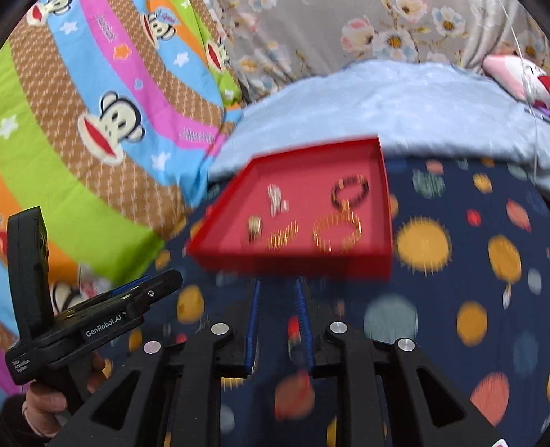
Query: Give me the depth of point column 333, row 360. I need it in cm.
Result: 6.6 cm.
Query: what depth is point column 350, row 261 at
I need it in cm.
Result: 18.4 cm.
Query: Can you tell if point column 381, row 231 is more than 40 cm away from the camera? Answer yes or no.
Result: No.
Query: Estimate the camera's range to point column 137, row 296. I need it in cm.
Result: 13.0 cm.
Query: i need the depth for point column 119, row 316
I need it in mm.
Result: 103 mm.
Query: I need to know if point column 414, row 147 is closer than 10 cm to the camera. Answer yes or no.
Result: No.
